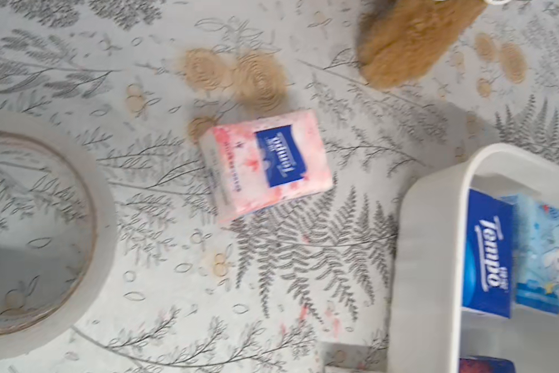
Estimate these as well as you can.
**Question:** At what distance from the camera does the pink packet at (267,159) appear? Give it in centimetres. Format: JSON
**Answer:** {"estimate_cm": 22.6}

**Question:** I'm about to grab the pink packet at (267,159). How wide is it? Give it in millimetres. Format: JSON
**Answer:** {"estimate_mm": 48}

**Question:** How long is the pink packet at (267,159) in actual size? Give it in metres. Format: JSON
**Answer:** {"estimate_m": 0.076}

